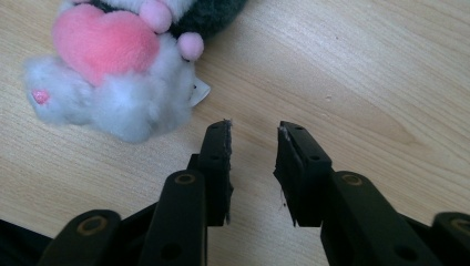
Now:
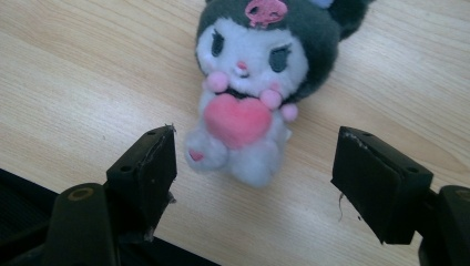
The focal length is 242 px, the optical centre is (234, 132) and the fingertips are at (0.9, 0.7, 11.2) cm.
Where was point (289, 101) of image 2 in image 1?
[190, 28]
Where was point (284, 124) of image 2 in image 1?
[182, 61]
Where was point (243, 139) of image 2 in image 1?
[104, 66]
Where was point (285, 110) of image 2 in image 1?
[183, 40]
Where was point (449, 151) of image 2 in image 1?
[397, 118]
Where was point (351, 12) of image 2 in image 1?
out of view
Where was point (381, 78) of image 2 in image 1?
[321, 26]
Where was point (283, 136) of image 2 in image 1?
[183, 80]
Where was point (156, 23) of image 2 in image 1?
out of view
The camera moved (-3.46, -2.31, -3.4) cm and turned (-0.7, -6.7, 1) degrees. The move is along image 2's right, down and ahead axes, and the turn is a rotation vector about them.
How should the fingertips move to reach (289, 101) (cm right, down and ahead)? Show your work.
Match in image 1: (190, 28)
Lens distortion: small
With the camera's turn undone = (190, 28) rotated by (0.7, 6.7, -1) degrees = (217, 27)
Disparity in y = 27 - 101 = -74 px
Pixels from centre = 27 - 132 = -105 px
Depth = (focal length * move down - pixels from centre * move ahead) / disparity = (242 * (-2.31) - (-105) * (-3.4)) / (-74) = (-559.02 - 357) / (-74) = -916.02 / (-74) = 12.4 cm
Right of the camera = (x - centre x) * depth / focal length = (289 - 234) * 12.4 / 242 = 2.8 cm
Down from the camera = (y - centre y) * depth / focal length = (101 - 132) * 12.4 / 242 = -1.6 cm
Offset = (right, down, depth) - fingertips = (2.8, -1.6, 12.4) - (0.9, 0.7, 11.2) = (1.9, -2.3, 1.2) cm
Between the fingers? no
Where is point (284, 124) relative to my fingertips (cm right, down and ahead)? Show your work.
Match in image 1: (182, 61)
Lens distortion: small
With the camera's turn undone = (182, 61) rotated by (0.7, 6.7, -1) degrees = (210, 60)
Disparity in x = 210 - 284 = -74 px
Pixels from centre = 210 - 234 = -24 px
Depth = (focal length * move right - pixels from centre * move ahead) / disparity = (242 * (-3.46) - (-24) * (-3.4)) / (-74) = (-837.32 - 81.6) / (-74) = -918.92 / (-74) = 12.4 cm
Right of the camera = (x - centre x) * depth / focal length = (284 - 234) * 12.4 / 242 = 2.6 cm
Down from the camera = (y - centre y) * depth / focal length = (124 - 132) * 12.4 / 242 = -0.4 cm
Offset = (right, down, depth) - fingertips = (2.6, -0.4, 12.4) - (0.9, 0.7, 11.2) = (1.7, -1.1, 1.2) cm
Between the fingers? maybe
